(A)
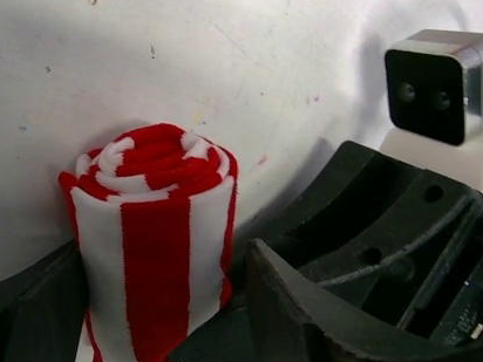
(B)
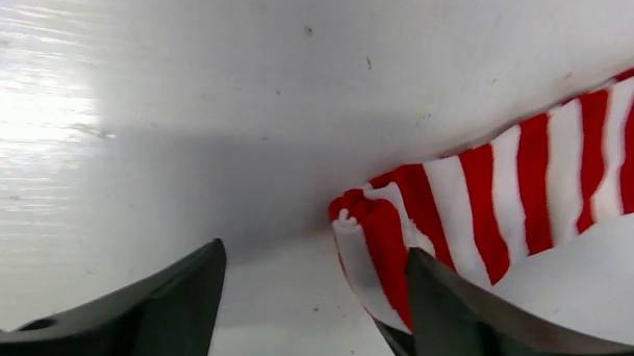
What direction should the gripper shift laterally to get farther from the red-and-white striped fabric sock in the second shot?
left
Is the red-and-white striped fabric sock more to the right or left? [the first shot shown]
left
